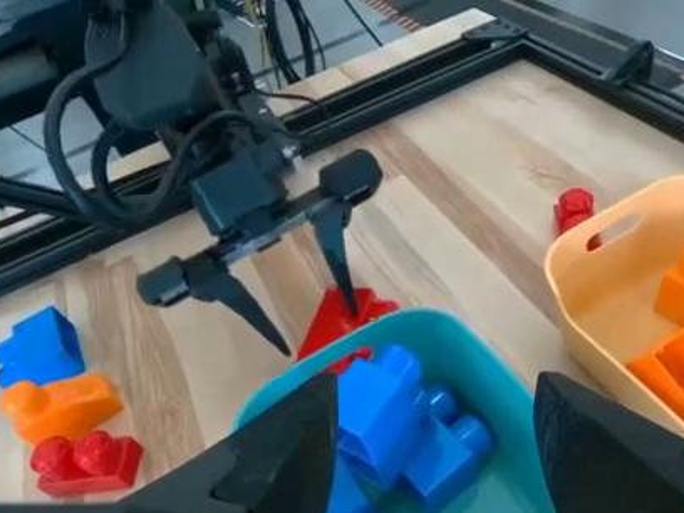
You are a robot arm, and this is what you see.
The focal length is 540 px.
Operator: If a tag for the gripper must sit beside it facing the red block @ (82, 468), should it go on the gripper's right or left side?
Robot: Left
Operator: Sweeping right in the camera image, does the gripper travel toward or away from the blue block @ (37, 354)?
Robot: Away from
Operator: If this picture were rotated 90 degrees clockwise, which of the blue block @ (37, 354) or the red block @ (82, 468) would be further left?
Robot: The red block
